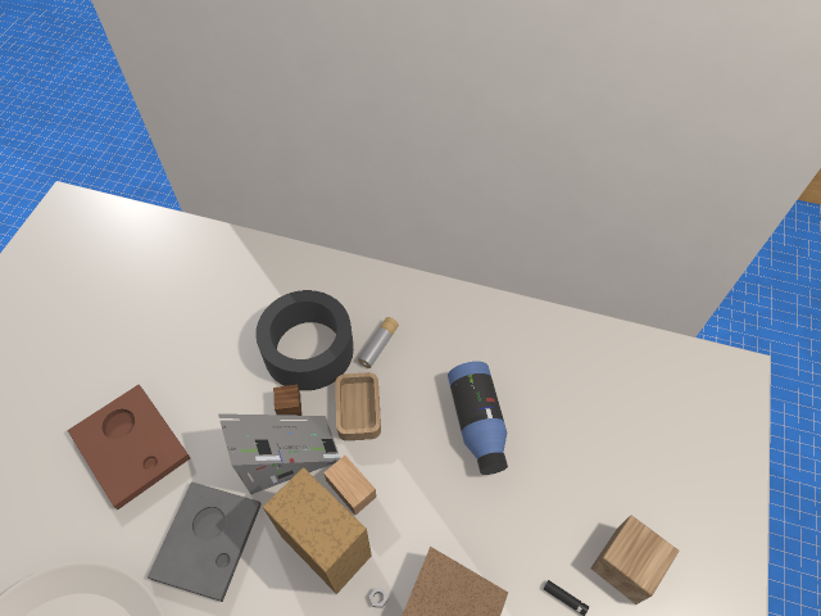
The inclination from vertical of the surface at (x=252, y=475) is 0°.
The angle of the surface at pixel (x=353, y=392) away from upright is 90°.
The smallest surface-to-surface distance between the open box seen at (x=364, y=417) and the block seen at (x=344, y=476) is 26 millimeters.
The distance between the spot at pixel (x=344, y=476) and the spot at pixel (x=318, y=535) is 114 millimeters.
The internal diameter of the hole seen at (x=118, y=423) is 35 millimeters.
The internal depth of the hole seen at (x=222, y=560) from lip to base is 5 millimeters.
